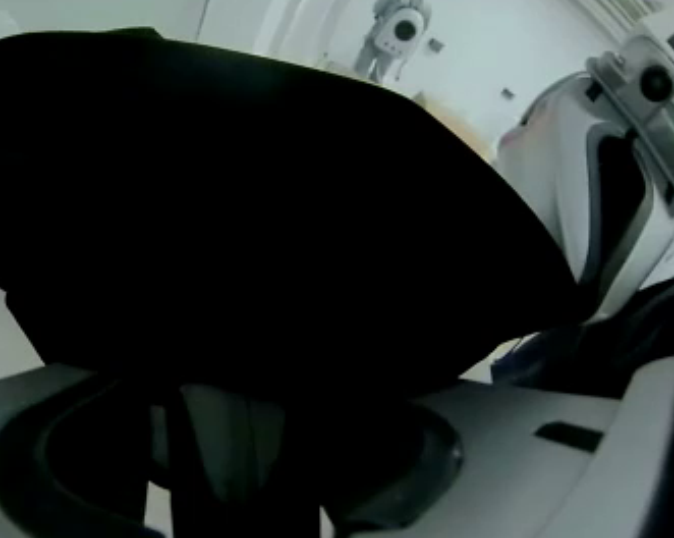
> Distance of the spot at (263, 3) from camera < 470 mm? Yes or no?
no
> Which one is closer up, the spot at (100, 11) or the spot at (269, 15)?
the spot at (100, 11)
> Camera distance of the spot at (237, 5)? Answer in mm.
692 mm
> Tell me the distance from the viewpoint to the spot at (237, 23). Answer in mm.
734 mm
